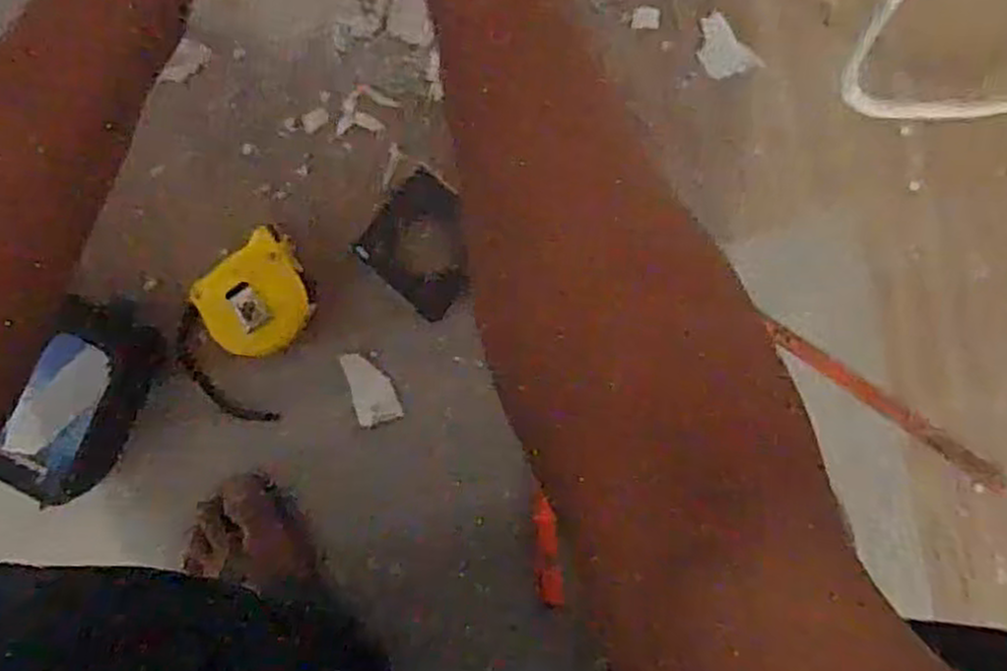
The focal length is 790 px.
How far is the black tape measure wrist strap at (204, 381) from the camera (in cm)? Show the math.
Edges: (184, 306), (274, 422)
Physical size: about 11.1 cm
Apparent size = sqrt((274 - 184)^2 + (422 - 306)^2) = 147 px
Depth = focal length * physical size / apparent size = 790 * 11.1 / 147 = 59.7 cm
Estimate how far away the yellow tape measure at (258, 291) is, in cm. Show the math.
Edges: (210, 339), (299, 261)
Physical size: about 8.7 cm
Apparent size = sqrt((299 - 210)^2 + (339 - 261)^2) = 118 px
Depth = focal length * physical size / apparent size = 790 * 8.7 / 118 = 58.2 cm
